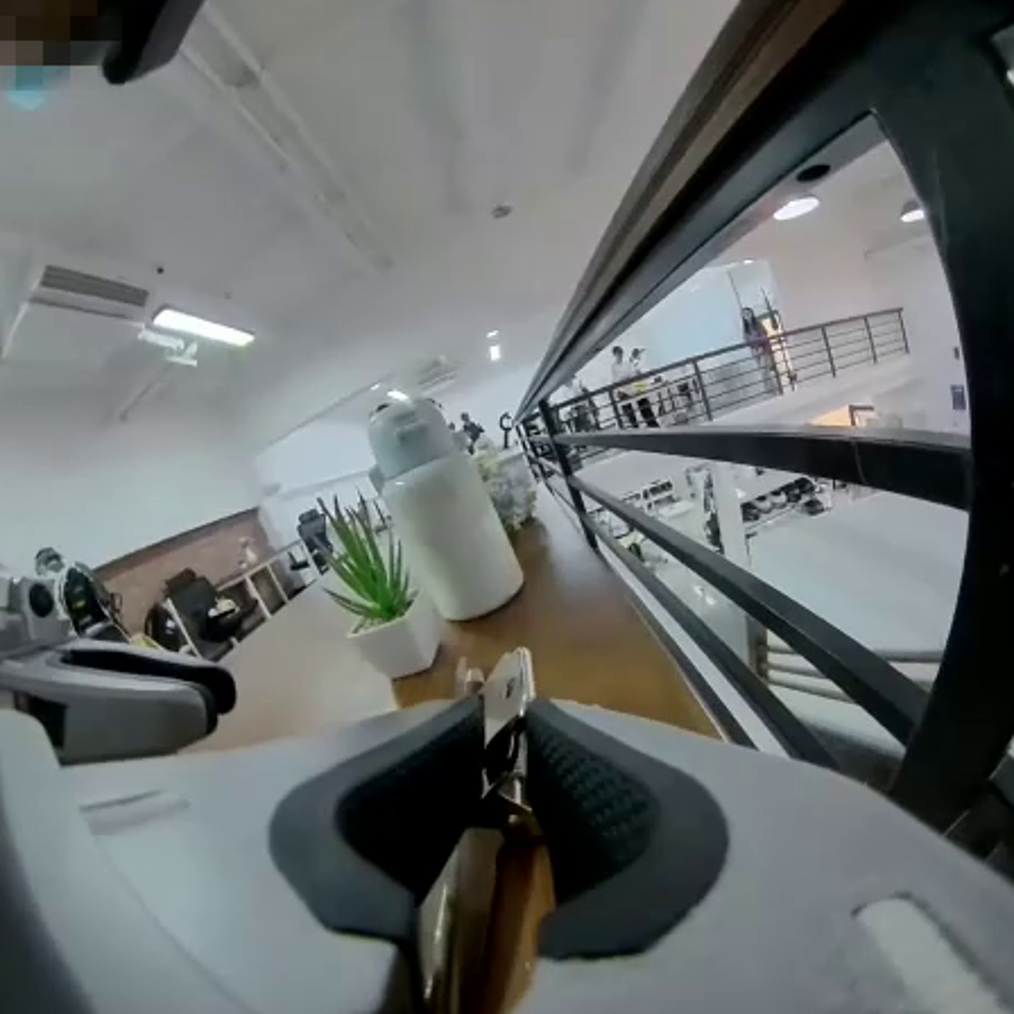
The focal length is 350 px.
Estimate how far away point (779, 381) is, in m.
3.29
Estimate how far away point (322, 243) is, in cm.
250.3
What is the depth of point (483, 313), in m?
3.53
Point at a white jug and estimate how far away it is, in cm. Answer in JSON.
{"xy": [444, 510], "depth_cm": 24.2}
